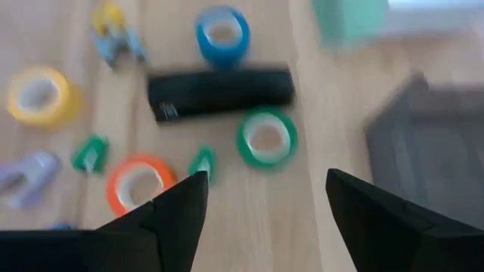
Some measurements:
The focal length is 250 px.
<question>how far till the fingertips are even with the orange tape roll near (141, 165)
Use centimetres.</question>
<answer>Roughly 11 centimetres.</answer>
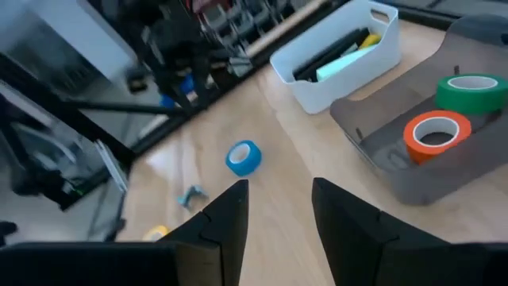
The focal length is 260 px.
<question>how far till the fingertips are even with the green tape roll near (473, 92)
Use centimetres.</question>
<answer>Roughly 17 centimetres.</answer>
